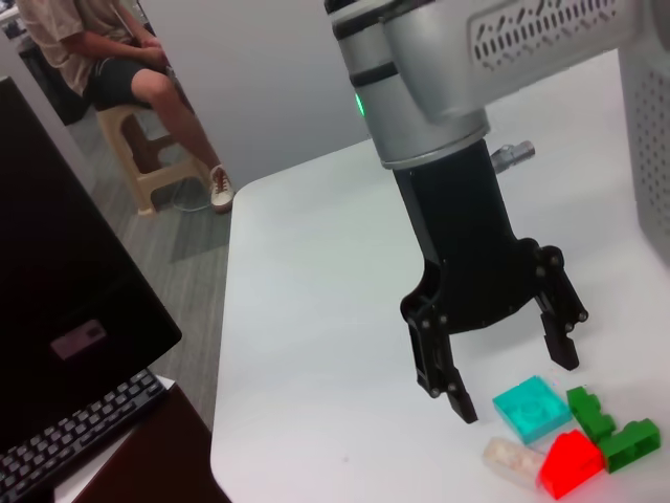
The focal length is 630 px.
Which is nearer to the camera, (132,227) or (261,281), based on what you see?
(261,281)

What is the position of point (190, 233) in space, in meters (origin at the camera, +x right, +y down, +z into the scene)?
(-0.515, -0.074, 2.157)

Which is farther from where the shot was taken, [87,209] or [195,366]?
[195,366]

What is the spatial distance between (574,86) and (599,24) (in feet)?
1.349

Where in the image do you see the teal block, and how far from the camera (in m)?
[532,407], 0.365 m

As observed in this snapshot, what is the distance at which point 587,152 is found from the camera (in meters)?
0.558

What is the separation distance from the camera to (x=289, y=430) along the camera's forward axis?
1.399 feet

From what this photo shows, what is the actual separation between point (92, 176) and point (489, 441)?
9.173 ft

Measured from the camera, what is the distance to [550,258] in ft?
1.110

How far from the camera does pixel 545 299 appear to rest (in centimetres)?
35.3

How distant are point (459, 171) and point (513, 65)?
55 mm

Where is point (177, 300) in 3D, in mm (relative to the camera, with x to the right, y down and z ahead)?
(-483, 133, 1870)

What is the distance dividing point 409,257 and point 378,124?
0.787ft

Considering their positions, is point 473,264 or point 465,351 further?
point 465,351

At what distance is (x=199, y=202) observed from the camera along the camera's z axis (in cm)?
231.6

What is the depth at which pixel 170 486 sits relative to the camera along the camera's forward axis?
0.823 meters

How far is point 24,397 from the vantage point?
0.655 m

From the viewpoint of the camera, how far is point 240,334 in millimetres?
521
